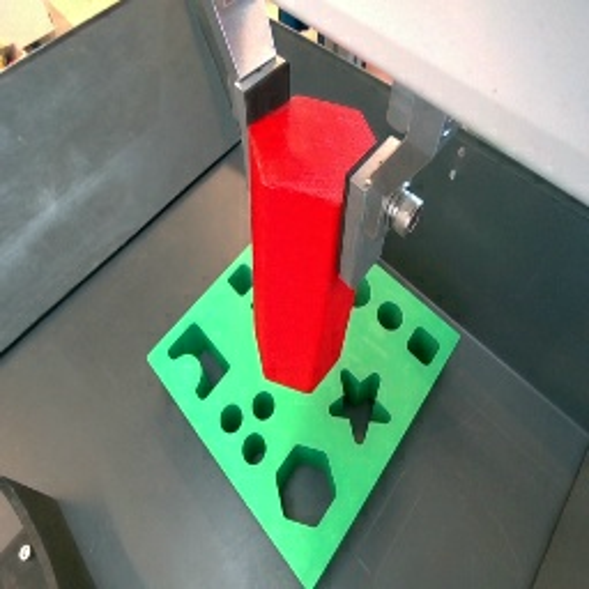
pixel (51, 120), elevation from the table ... 123 mm.
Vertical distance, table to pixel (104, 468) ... 0 mm.
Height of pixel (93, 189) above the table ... 58 mm.
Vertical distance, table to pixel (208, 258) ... 0 mm.
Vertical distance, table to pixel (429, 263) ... 38 mm.
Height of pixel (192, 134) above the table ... 40 mm.
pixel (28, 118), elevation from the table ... 134 mm.
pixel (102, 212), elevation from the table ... 37 mm.
